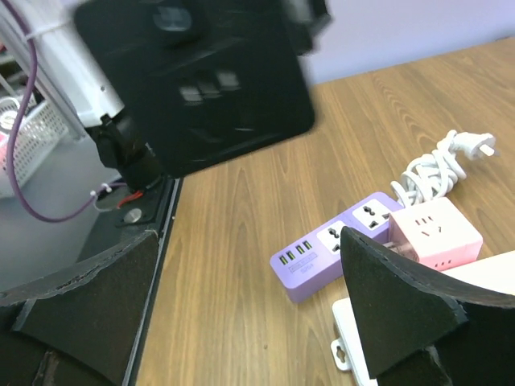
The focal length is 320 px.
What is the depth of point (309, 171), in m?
0.483
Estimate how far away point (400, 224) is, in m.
0.305
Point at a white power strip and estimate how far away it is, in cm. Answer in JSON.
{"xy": [492, 273], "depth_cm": 27.8}
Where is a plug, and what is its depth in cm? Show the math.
Pixel: (431, 233)
Edge pixels: (425, 203), (444, 269)
Span in pixels = √((444 − 425)² + (269 − 203)²) = 69 px
Actual span ≈ 6.5 cm
Depth = focal length × actual span ÷ span in pixels = 320 × 6.5 ÷ 69 = 30.1 cm
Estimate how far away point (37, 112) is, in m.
0.742
